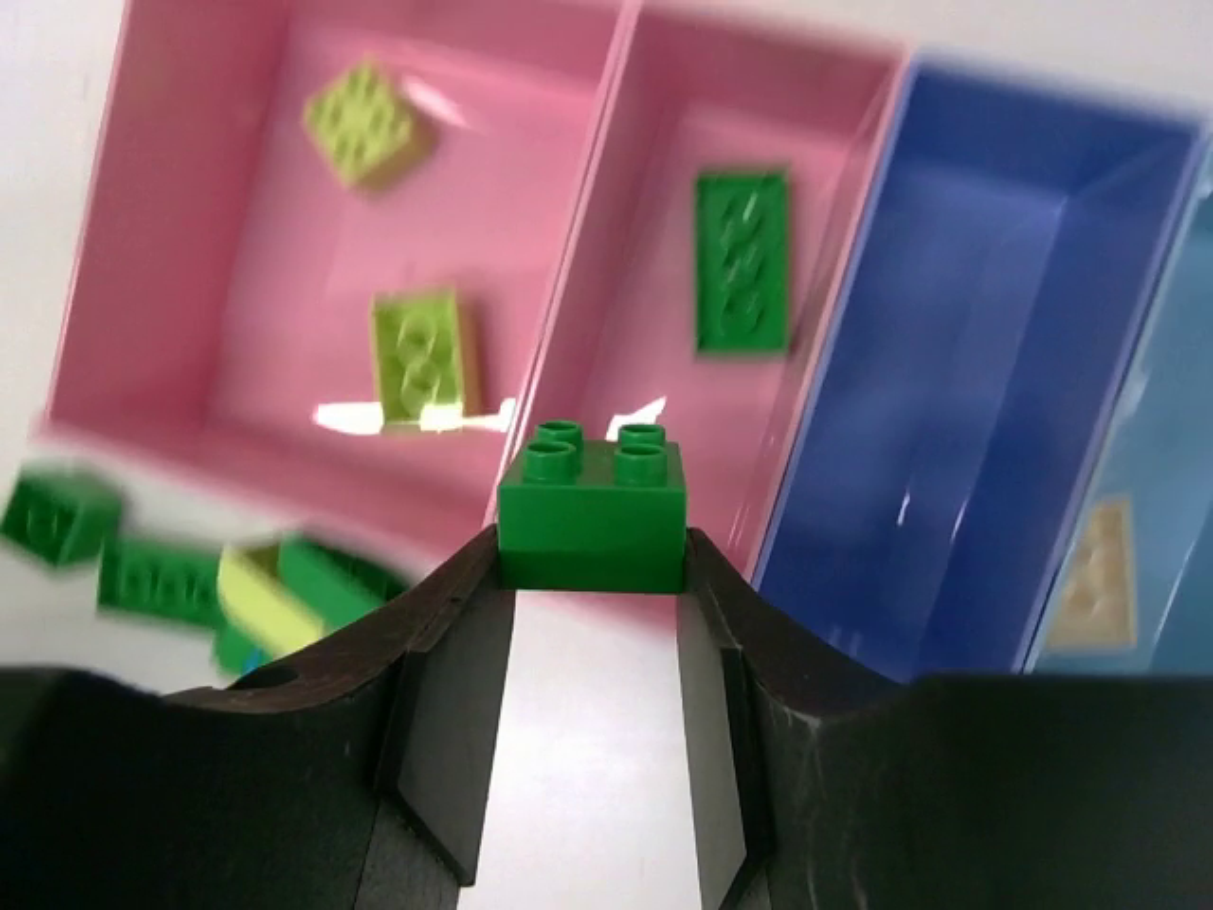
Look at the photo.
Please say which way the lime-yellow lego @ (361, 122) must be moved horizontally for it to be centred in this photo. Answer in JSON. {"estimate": "right"}
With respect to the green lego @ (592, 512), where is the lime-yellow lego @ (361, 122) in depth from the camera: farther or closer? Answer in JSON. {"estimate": "farther"}
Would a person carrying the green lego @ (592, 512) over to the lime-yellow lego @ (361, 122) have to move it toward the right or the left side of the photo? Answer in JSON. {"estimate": "left"}
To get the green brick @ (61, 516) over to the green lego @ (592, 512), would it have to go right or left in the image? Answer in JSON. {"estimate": "right"}
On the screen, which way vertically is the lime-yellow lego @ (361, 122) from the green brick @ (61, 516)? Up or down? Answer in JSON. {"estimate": "up"}
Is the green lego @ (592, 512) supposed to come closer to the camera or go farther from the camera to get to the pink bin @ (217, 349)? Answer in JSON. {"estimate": "farther"}
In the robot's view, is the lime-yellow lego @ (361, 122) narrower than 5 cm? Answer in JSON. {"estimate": true}
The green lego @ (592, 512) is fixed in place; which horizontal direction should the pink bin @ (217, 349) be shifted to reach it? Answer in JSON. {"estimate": "right"}
